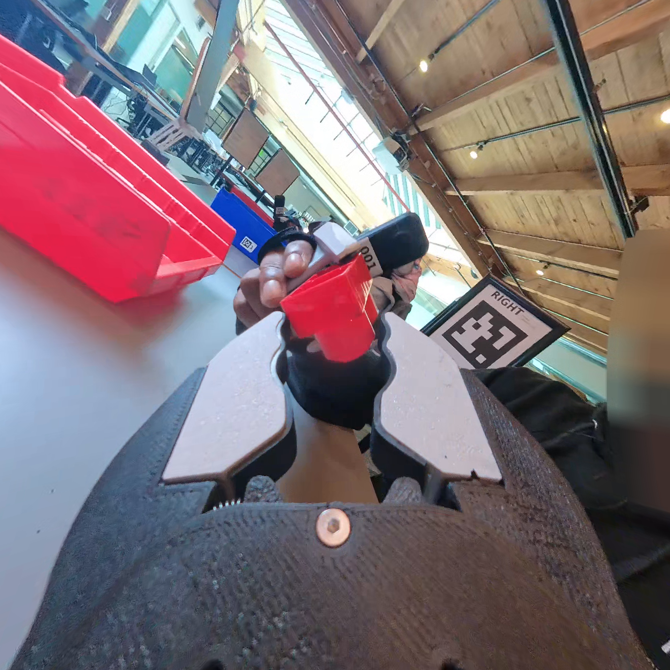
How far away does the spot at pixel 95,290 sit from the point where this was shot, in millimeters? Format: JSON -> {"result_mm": 266}
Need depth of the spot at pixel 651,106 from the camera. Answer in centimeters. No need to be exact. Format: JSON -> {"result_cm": 222}
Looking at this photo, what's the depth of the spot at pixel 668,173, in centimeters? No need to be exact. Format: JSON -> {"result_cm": 241}
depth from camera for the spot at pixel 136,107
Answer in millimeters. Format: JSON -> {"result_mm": 3740}
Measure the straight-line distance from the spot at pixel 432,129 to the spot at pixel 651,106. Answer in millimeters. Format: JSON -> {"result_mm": 2708}
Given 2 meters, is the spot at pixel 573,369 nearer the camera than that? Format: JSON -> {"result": false}
